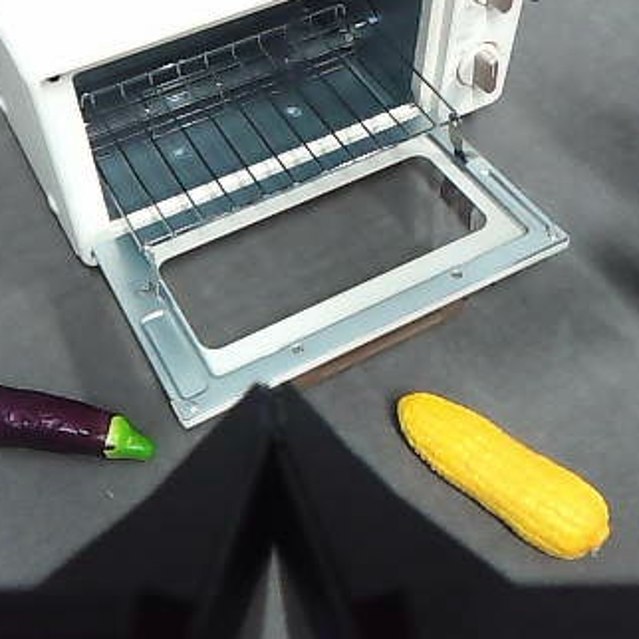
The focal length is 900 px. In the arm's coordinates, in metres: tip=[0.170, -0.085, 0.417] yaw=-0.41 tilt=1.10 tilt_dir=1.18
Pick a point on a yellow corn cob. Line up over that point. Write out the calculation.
Yellow corn cob: pixel (501, 475)
Going straight down, the gripper lands: below the image
Error right in the image ≈ 0.116 m
Error up in the image ≈ 0.184 m
Image right, in the arm's axes = (cos(yaw), sin(yaw)) = (cos(-0.41), sin(-0.41)) = (0.917, -0.399)
Image up, in the arm's axes = (-sin(yaw), cos(yaw)) = (0.399, 0.917)
Move = error right × image right + error up × image up = 0.116 × (0.917, -0.399) + 0.184 × (0.399, 0.917) = (0.180, 0.122) m
Goal = tip + move = (0.170, -0.085) + (0.180, 0.122) = (0.350, 0.037) m
Distance to move = √(0.180² + 0.122²) = 0.217 m
Already lined up (within 0.02 m)? 0.217 ≥ 0.02, so no
